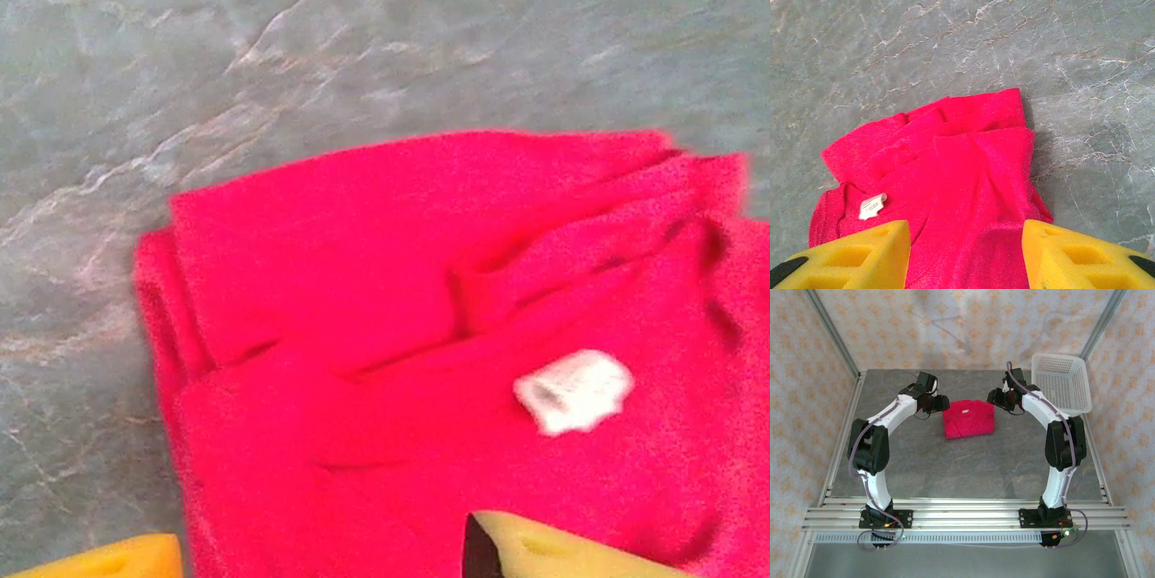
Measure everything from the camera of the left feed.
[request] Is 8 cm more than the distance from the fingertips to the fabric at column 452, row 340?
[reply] No.
